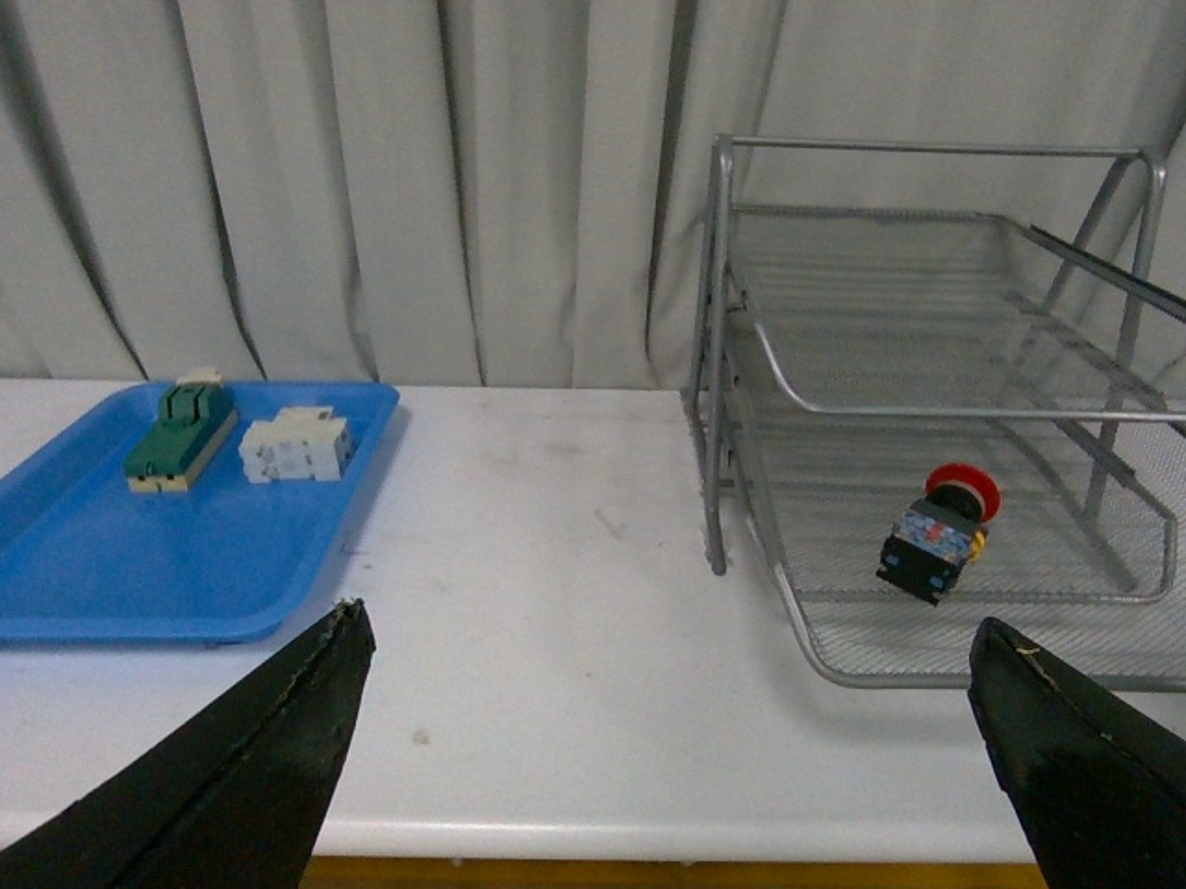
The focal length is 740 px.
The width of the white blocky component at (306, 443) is 9 centimetres.
